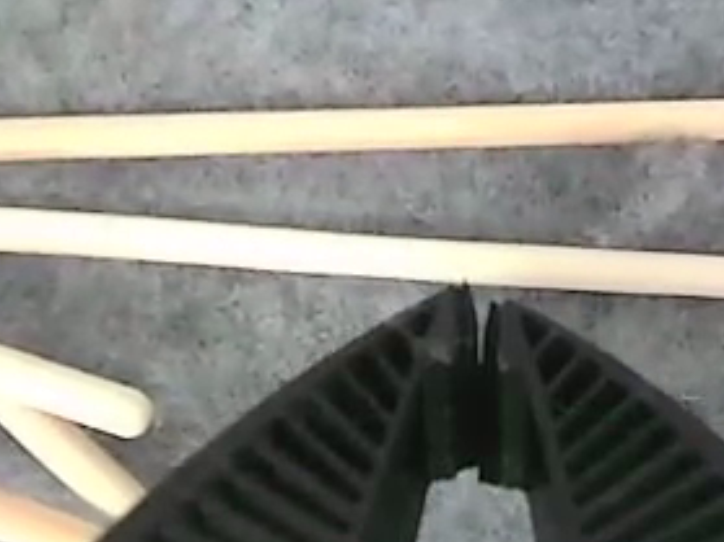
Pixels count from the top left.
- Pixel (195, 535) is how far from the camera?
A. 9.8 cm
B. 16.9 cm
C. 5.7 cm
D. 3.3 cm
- A
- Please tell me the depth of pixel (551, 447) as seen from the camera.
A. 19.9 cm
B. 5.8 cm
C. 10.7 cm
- C
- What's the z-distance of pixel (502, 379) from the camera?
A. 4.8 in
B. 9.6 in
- A
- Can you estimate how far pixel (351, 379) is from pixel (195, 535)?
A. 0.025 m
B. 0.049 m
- A
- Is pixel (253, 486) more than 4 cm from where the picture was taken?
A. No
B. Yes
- B
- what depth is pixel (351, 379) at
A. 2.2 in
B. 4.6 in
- B
